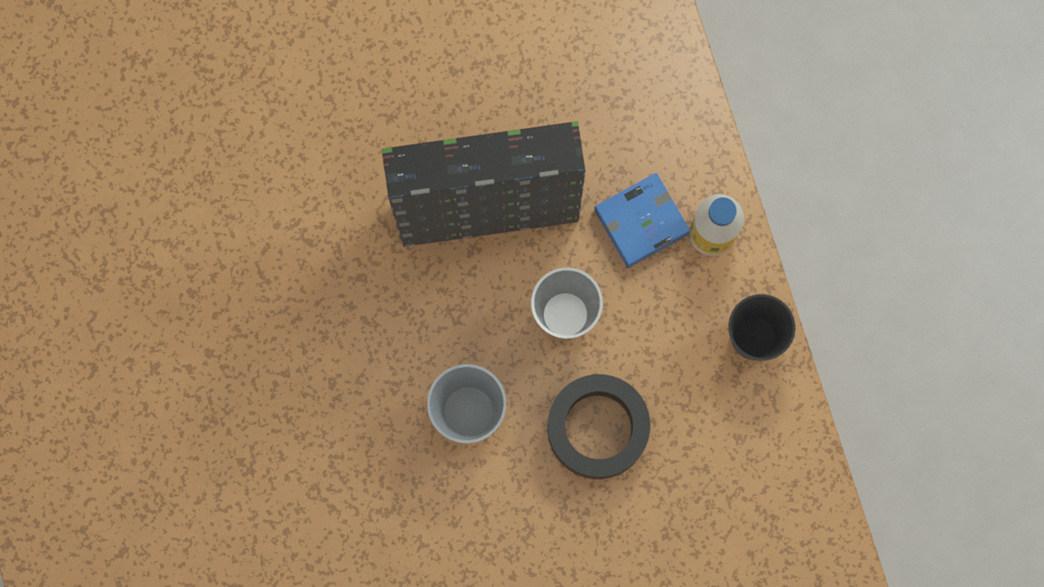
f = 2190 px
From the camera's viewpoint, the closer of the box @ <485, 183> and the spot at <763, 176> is the box @ <485, 183>.
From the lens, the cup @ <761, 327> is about 251 centimetres away.
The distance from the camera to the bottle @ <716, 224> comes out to 240 centimetres.
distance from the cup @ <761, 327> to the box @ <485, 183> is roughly 43 centimetres
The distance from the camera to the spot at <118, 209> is 253 centimetres.
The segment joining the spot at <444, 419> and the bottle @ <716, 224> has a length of 38 centimetres.
